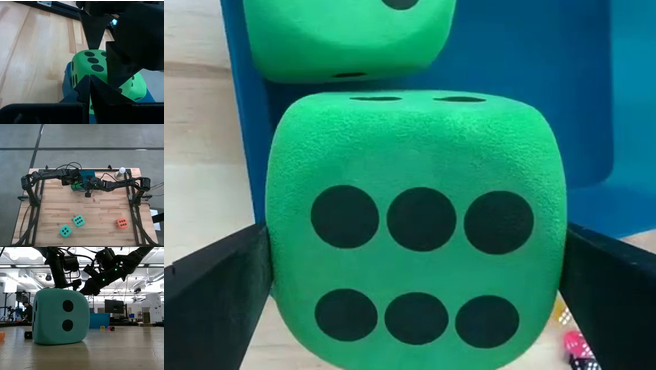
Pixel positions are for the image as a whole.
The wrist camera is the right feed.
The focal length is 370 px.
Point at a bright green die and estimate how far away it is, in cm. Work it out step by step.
Pixel: (417, 249)
Endpoints: (270, 230), (565, 230)
Size in pixels = 565 - 270 = 295 px
Actual size ~ 7.4 cm
Depth = focal length * actual size / size in pixels = 370 * 7.4 / 295 = 9.3 cm
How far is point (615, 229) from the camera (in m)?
0.214
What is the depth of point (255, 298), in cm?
9.1
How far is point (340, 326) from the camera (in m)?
0.099
